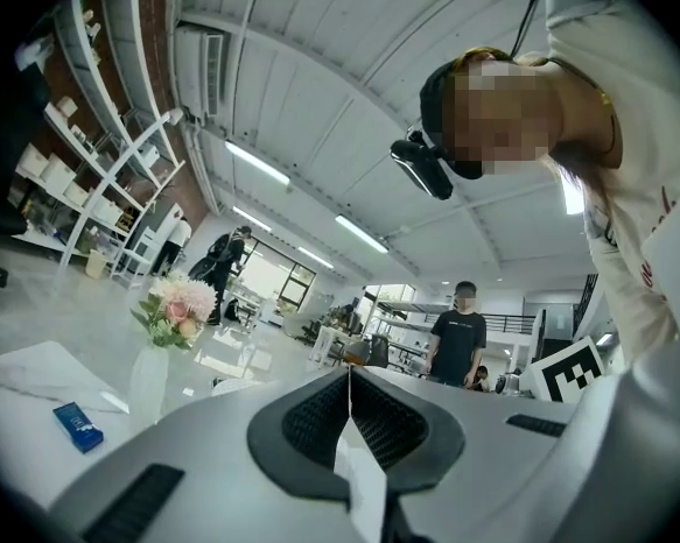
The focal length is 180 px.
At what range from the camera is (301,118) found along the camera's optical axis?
190.3cm

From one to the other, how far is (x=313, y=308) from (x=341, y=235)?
277.4 centimetres

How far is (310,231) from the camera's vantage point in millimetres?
4830

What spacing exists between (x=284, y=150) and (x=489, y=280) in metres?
4.349

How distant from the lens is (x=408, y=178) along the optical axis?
217.7cm

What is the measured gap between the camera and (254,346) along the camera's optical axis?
9.256ft

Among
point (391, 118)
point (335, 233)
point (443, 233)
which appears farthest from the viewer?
point (335, 233)

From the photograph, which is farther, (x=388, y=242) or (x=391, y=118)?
(x=388, y=242)

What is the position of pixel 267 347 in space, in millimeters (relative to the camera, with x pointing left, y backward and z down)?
(1410, -3093, 1468)

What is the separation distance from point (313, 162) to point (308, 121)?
704 mm

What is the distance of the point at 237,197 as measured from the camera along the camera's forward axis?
418.9 centimetres

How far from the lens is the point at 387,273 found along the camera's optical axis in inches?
207.43

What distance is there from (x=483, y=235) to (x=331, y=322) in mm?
3376

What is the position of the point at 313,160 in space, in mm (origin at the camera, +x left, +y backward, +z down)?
(448, -2548, -1800)

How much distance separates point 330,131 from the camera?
197.2 cm

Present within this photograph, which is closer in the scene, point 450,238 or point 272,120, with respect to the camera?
point 272,120

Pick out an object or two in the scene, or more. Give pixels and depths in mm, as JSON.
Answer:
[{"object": "dark shirt", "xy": [456, 333], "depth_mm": 1363}]

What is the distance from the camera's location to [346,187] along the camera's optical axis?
2829 mm
